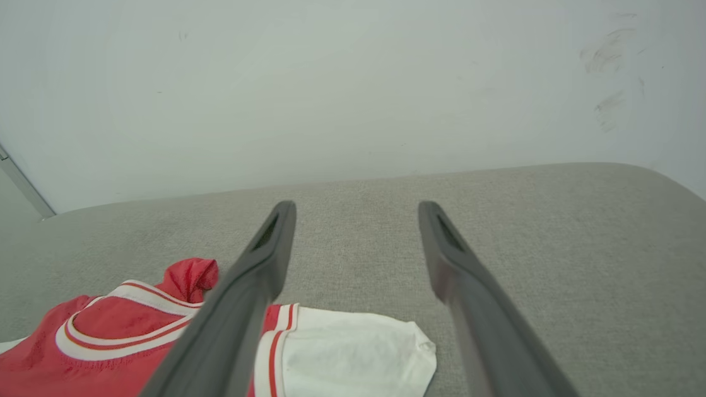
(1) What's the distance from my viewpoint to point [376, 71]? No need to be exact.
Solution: Maybe 56 centimetres.
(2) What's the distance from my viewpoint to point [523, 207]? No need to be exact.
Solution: Maybe 36 centimetres.
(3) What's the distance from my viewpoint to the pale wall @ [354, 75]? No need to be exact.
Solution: Maybe 57 centimetres.
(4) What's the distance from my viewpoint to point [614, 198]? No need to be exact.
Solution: Maybe 36 centimetres.
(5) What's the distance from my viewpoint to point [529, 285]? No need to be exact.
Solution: Maybe 27 centimetres.
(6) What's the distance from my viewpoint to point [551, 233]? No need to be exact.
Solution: Maybe 32 centimetres.
